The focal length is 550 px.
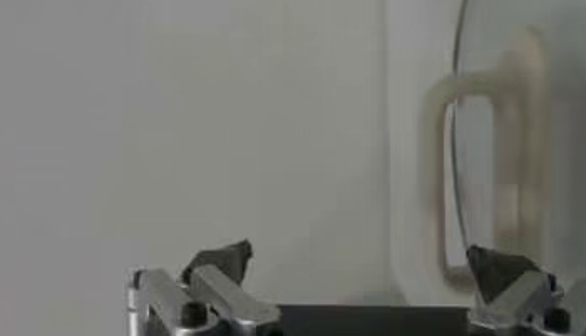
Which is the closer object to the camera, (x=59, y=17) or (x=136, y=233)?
(x=59, y=17)

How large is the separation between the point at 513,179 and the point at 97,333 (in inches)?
21.55

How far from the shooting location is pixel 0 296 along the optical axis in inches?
24.08

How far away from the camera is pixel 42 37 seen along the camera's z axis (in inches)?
20.62

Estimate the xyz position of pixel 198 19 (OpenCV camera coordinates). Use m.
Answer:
(-0.089, -0.142, 0.524)

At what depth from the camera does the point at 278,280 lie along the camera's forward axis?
0.623 metres

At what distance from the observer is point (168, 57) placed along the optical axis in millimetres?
535

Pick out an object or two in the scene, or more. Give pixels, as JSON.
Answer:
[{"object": "handle", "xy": [489, 178]}]

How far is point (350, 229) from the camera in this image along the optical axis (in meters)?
0.606

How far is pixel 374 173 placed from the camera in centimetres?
58.3

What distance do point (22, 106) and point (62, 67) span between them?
55 millimetres

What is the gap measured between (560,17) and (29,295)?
58.7 cm

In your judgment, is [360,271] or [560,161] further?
[360,271]

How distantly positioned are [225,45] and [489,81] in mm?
368

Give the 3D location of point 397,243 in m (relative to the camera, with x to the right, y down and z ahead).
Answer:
(0.109, 0.077, 0.572)

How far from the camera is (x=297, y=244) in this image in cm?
61.0

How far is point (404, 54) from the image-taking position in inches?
18.69
